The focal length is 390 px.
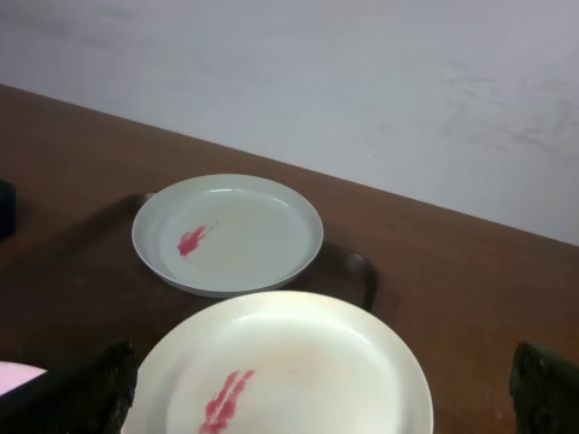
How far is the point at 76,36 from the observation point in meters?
0.68

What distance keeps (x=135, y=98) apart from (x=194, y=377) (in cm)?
55.8

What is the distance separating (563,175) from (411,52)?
0.27 meters

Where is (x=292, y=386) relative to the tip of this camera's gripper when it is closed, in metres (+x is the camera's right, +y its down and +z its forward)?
(-0.005, 0.086, 0.184)

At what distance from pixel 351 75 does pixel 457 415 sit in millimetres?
449

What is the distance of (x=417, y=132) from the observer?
0.56 m

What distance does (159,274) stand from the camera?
1.168ft

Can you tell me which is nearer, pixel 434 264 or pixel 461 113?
pixel 434 264

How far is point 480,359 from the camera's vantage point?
331 millimetres

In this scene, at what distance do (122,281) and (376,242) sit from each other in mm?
281

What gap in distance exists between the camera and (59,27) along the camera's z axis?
2.233 feet

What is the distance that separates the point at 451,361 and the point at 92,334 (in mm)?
289

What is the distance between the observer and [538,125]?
1.647 ft

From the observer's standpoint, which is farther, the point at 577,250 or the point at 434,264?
the point at 577,250

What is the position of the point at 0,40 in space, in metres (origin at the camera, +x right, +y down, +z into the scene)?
(-0.509, -0.314, 0.731)

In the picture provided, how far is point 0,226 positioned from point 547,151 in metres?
0.64

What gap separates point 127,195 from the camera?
0.49 meters

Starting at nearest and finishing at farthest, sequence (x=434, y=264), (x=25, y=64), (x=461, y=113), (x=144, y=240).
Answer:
(x=144, y=240), (x=434, y=264), (x=461, y=113), (x=25, y=64)

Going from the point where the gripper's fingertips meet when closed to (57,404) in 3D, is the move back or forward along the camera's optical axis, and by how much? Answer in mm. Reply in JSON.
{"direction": "back", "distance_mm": 23}

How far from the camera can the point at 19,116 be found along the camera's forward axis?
64.8 cm

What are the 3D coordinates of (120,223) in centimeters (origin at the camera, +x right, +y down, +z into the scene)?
(-17.9, 0.7, 43.3)

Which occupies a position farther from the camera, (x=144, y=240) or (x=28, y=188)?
(x=28, y=188)

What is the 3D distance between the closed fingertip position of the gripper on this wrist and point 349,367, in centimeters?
21.4

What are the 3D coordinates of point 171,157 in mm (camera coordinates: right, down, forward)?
(-174, -89, 601)

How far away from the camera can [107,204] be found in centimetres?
46.5

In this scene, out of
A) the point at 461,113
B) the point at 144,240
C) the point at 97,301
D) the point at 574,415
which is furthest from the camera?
the point at 461,113

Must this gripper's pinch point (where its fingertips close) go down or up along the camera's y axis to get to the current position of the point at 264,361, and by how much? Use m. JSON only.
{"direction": "down", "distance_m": 0.072}
